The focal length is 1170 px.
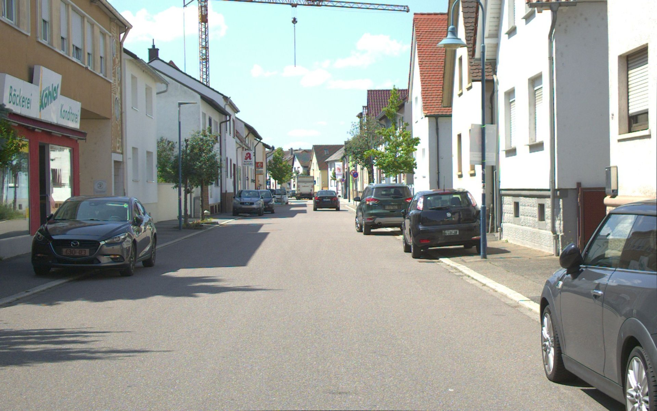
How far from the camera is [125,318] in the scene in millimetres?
13840

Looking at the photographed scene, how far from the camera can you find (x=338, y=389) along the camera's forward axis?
29.2ft

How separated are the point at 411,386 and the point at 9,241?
1770cm

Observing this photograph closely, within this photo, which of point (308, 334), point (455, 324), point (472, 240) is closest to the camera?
point (308, 334)

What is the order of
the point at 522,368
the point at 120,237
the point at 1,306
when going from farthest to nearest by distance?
the point at 120,237
the point at 1,306
the point at 522,368

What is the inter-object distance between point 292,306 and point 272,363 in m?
4.86

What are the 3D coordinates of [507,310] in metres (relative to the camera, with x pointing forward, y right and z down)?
(14.68, 2.27, 1.35)

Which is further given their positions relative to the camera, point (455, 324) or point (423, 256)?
point (423, 256)

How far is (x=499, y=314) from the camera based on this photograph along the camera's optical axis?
14349mm

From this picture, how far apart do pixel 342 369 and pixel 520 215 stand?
20.9 metres

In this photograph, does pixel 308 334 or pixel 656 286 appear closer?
pixel 656 286

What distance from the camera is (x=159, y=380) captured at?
30.5 ft

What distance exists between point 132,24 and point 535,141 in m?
20.3

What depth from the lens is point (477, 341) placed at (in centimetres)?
1175

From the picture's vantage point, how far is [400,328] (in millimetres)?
12575

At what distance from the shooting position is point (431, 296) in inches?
651

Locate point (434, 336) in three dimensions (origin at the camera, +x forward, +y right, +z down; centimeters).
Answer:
(1198, 110, 137)

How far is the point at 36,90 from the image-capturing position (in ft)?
88.4

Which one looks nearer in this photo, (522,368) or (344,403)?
(344,403)

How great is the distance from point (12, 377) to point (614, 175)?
16168 millimetres

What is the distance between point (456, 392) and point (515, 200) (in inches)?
885

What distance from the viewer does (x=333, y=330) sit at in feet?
40.6

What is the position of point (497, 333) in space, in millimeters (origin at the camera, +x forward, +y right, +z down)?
(12288, 1793, 1373)
